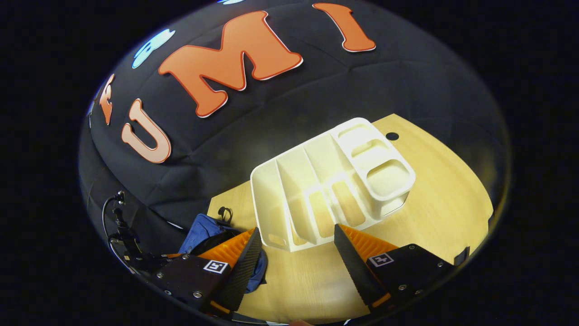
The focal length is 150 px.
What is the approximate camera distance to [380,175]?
0.23m

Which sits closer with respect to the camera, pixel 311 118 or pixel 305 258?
pixel 305 258

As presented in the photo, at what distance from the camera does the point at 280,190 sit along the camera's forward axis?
17.50 inches

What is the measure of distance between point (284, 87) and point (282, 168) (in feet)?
0.85

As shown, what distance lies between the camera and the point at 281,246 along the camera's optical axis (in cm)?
32.9

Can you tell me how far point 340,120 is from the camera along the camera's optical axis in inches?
18.23

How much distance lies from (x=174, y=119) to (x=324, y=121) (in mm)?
517

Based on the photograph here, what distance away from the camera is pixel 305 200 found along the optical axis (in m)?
0.43

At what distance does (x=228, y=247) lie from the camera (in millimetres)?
94

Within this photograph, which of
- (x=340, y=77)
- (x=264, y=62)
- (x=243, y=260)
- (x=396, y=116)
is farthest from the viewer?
(x=396, y=116)

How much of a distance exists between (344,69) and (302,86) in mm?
146

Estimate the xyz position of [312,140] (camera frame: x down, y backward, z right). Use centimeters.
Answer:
(-7.2, -34.4, 5.2)

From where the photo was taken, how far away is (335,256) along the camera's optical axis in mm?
271

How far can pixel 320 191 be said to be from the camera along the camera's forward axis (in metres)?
0.43

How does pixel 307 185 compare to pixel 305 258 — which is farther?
pixel 307 185

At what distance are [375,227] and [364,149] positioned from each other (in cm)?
20.8

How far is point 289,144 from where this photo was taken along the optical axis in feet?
1.71

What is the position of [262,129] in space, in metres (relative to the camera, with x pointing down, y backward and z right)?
(-0.138, -0.450, -0.094)

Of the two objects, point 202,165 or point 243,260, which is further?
point 202,165

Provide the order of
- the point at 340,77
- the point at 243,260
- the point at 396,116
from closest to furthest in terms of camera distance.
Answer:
the point at 243,260
the point at 340,77
the point at 396,116

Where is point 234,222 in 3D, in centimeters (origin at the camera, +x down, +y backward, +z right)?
(26.5, -52.6, -23.7)

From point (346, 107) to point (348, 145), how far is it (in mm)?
233

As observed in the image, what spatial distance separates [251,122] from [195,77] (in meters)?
0.25
